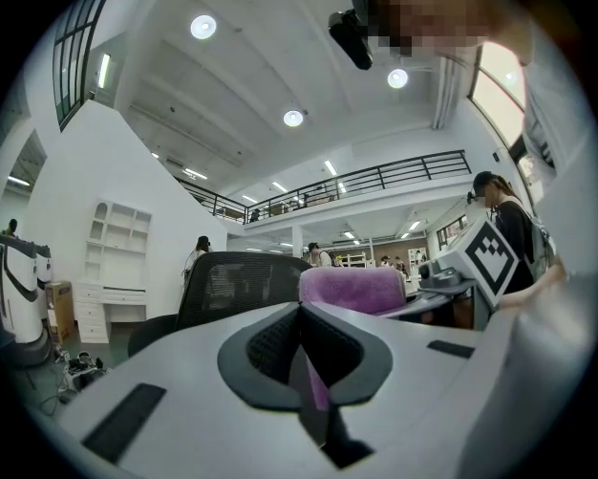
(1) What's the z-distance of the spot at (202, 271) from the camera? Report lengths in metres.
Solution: Depth: 0.21 metres.
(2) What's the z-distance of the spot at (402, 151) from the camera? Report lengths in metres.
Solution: Depth: 3.35 metres.
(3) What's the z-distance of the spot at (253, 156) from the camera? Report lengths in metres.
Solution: Depth: 5.62 metres.
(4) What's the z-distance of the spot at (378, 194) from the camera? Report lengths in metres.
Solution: Depth: 3.07 metres.
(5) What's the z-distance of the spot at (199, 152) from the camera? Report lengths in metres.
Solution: Depth: 4.82 metres.
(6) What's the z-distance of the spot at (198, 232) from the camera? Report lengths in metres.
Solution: Depth: 2.61 metres.
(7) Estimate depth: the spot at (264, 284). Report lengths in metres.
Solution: Close to 0.31 metres.
